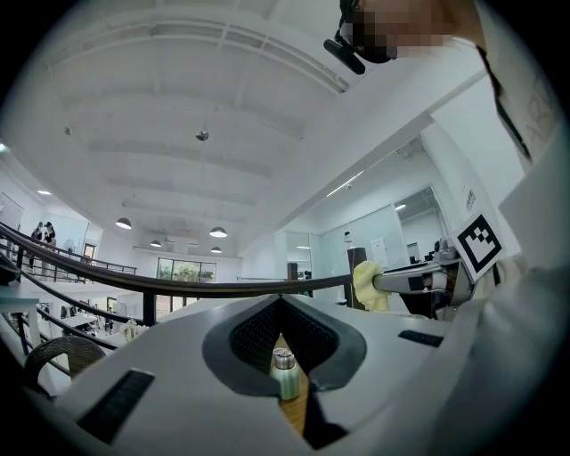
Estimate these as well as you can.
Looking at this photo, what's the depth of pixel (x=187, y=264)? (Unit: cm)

589.6 centimeters

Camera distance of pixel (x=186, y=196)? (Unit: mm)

4063 millimeters

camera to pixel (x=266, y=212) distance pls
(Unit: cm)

398.0 centimeters

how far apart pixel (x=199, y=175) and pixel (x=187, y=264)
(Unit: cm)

493.1 centimeters

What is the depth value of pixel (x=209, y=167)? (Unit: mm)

3232 millimeters

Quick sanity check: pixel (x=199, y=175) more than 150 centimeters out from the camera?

Yes

